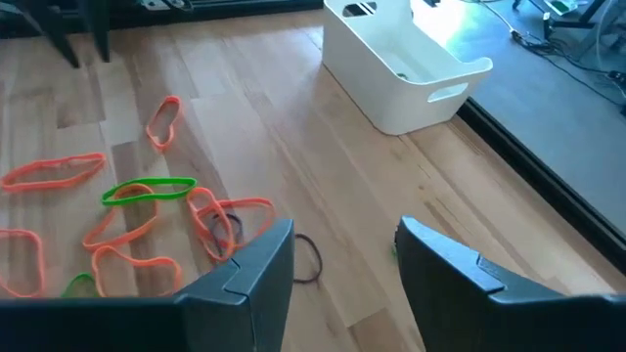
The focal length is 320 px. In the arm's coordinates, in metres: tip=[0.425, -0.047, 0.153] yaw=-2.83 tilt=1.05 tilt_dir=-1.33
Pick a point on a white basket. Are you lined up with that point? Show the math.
White basket: at (412, 109)
Going straight down, the gripper lands at: (306, 338)
Gap right in the image ~ 0.106 m
Gap up in the image ~ 0.221 m
Image right, in the arm's axes = (cos(yaw), sin(yaw)) = (cos(-2.83), sin(-2.83)) = (-0.952, -0.307)
Image up, in the arm's axes = (-sin(yaw), cos(yaw)) = (0.307, -0.952)
Move = gap right * image right + gap up * image up = 0.106 * (-0.952, -0.307) + 0.221 * (0.307, -0.952) = (-0.033, -0.243) m
Goal = tip + move = (0.425, -0.047) + (-0.033, -0.243) = (0.392, -0.290) m
Length of the move = sqrt((-0.033)**2 + (-0.243)**2) = 0.245 m
Lined up (within 0.02 m)? 0.245 >= 0.02, so no
